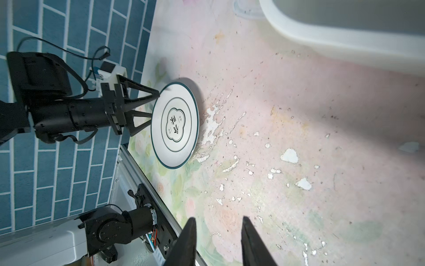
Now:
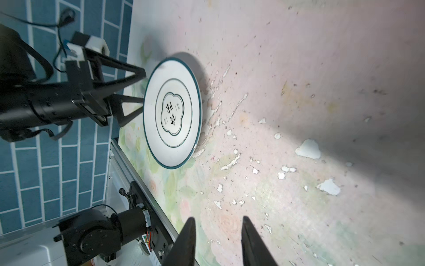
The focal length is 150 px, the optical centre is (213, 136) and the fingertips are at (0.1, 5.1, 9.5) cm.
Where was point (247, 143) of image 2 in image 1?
[244, 151]
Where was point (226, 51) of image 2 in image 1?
[230, 79]
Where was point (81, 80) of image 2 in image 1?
[115, 97]
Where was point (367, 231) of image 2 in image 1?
[329, 215]
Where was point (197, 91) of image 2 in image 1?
[195, 108]
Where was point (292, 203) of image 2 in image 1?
[278, 198]
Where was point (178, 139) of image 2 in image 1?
[179, 145]
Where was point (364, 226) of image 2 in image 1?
[327, 212]
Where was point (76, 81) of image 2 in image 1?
[110, 98]
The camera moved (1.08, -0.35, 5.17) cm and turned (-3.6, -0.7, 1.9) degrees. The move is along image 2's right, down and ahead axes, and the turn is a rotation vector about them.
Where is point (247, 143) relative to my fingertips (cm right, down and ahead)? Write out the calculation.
Match in image 1: (244, 151)
Lens distortion: small
With the camera's turn undone = (244, 151) rotated by (3.6, 0.7, -1.9) degrees = (246, 140)
Disparity in y = 140 − 143 = -3 px, too small to triangulate
Depth ≈ 18.8 cm
Right of the camera = (x − centre x) × depth / focal length = (247 − 213) × 18.8 / 150 = 4.3 cm
Down from the camera = (y − centre y) × depth / focal length = (143 − 136) × 18.8 / 150 = 0.9 cm
From the fingertips = (right, down, depth) − fingertips = (4.3, 0.9, 18.8) − (0.1, 5.1, 9.5) = (4.2, -4.2, 9.3) cm
Between the fingers? no
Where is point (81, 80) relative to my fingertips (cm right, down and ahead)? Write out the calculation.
Match in image 1: (115, 97)
Lens distortion: small
With the camera's turn undone = (115, 97) rotated by (3.6, 0.7, -1.9) degrees = (114, 90)
Disparity in x = 114 − 81 = 33 px
Pixels from centre = 114 − 213 = -99 px
Depth = (focal length × move right − pixels from centre × move ahead) / disparity = (150 × 1.08 − (-99) × 5.17) / 33 = (162 − (-511.83)) / 33 = 673.83 / 33 = 20.4 cm
Right of the camera ≈ -18.1 cm
Down from the camera ≈ -7.1 cm
From the fingertips = (right, down, depth) − fingertips = (-18.1, -7.1, 20.4) − (0.1, 5.1, 9.5) = (-18.2, -12.2, 10.9) cm
Between the fingers? no
